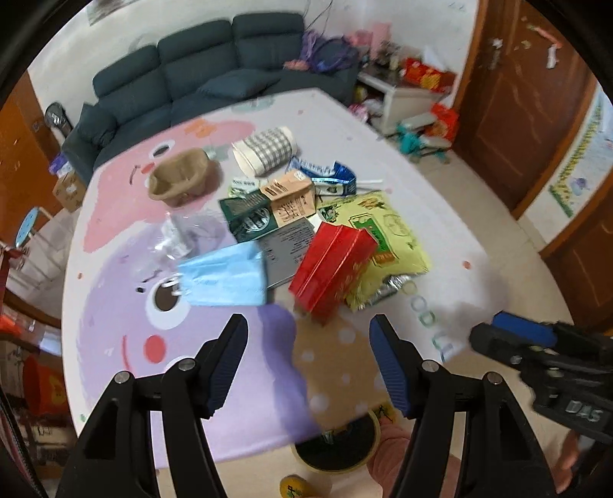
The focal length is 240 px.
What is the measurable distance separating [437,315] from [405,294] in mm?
46

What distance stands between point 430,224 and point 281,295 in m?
0.222

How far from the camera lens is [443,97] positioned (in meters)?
1.262

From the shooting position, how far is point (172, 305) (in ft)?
0.788

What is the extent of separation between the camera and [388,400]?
18.9cm

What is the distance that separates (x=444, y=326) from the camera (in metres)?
0.224

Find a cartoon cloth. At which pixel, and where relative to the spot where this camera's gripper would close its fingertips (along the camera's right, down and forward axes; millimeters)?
(127, 307), offset (-232, 28, 107)

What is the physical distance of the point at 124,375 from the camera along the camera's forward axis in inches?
2.36

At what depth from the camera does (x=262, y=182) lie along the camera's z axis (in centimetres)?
30.9

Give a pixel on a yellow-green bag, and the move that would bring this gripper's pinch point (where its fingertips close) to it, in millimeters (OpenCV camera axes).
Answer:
(387,245), offset (91, -50, 121)

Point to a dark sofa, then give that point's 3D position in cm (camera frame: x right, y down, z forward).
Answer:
(215, 65), at (-67.0, -142.7, 120.5)

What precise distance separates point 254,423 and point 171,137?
0.576m

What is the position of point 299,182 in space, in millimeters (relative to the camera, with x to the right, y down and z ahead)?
(-8, -87, 259)

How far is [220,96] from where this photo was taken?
107.9 cm

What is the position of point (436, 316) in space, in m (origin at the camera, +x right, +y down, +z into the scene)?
(0.147, 0.065, 0.230)

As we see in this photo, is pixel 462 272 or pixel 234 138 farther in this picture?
pixel 234 138

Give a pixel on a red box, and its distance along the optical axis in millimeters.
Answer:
(332, 264), 197 millimeters

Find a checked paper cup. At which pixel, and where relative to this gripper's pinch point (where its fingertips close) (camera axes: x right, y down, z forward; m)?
(266, 149), offset (-0.056, -0.190, 0.178)

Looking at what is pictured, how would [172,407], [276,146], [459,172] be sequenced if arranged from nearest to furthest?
1. [172,407]
2. [276,146]
3. [459,172]

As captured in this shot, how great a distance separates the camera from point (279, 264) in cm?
24.1

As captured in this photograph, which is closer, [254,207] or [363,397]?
[363,397]

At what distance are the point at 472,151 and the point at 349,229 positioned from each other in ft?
6.586

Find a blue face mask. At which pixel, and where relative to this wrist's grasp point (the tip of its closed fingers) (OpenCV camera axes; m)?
[226,277], offset (-0.076, -0.017, 0.087)
